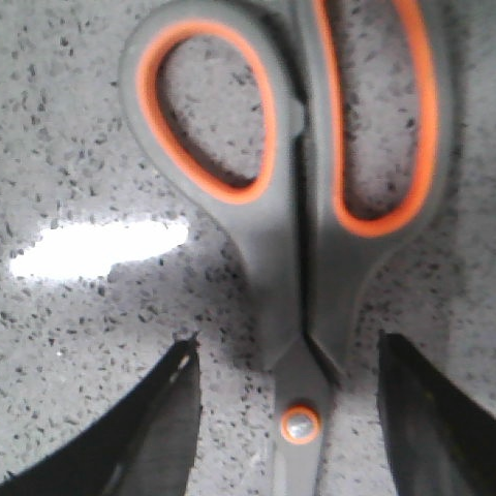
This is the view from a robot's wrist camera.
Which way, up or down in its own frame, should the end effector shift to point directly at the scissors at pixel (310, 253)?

up

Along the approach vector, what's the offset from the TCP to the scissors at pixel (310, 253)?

1.8 cm

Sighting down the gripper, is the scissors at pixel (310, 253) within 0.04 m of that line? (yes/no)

yes

